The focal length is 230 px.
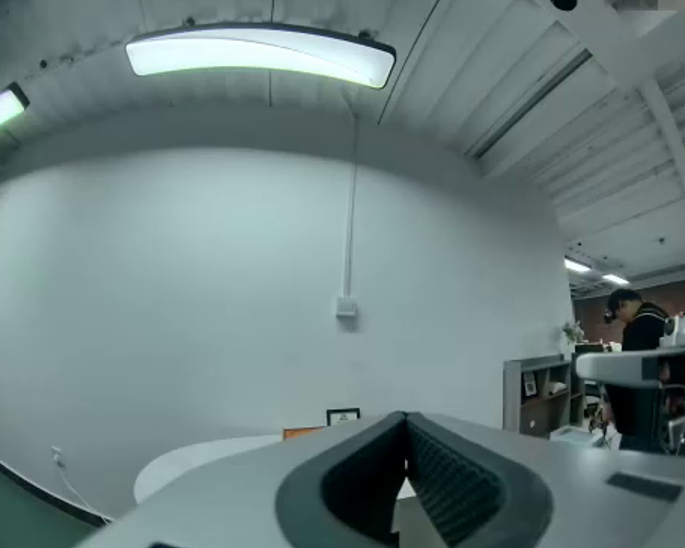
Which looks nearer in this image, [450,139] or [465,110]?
[465,110]

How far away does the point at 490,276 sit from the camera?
1.25 meters

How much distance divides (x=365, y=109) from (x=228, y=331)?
150.0 centimetres

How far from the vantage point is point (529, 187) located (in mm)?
1589

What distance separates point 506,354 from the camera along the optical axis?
112.6 centimetres

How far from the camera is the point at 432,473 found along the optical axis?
0.218ft

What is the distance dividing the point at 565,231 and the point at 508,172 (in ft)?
4.93

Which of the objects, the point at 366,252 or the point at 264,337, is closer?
the point at 264,337

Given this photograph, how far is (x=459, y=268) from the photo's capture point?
1.23 metres

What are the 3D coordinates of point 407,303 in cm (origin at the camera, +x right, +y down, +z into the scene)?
(33.0, 14.9, 112.6)

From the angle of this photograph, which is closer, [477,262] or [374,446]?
[374,446]

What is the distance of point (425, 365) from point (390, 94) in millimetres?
1590

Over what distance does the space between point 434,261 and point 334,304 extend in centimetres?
61.0

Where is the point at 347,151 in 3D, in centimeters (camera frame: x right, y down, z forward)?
(0.5, -73.9, 132.4)

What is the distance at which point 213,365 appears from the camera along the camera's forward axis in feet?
3.07

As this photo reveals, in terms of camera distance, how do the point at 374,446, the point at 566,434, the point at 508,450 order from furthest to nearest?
the point at 566,434, the point at 374,446, the point at 508,450

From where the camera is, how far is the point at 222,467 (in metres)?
0.06

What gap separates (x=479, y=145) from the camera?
140.1 cm

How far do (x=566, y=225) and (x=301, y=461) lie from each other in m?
3.34

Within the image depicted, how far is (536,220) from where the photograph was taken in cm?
149.2

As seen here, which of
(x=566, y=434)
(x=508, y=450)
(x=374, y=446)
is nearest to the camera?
(x=508, y=450)

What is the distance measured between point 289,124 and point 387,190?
0.74 metres

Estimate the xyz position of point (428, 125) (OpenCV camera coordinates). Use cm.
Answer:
(53.4, -104.0, 136.9)
